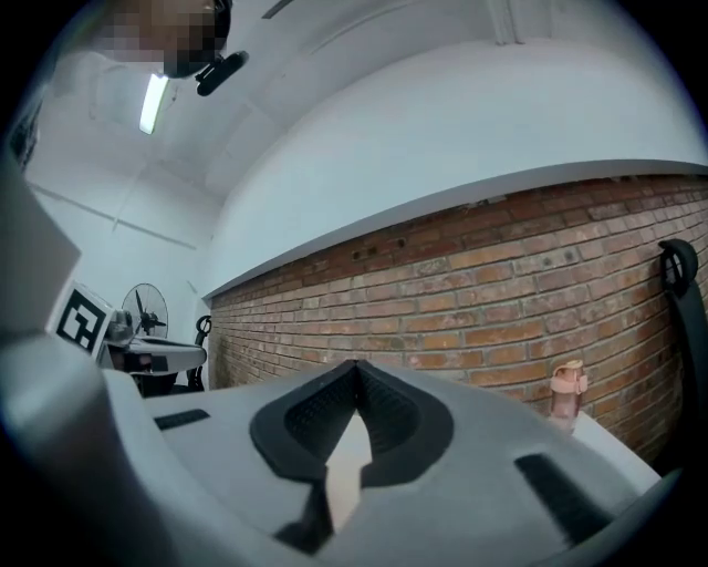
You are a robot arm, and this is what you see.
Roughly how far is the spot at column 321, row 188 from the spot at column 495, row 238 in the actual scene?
0.72 m.

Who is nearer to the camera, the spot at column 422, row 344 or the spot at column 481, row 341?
The spot at column 481, row 341.

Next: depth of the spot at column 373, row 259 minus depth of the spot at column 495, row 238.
0.22 m.

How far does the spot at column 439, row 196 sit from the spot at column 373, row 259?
0.32 m.

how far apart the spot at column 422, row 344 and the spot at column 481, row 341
0.17 m.

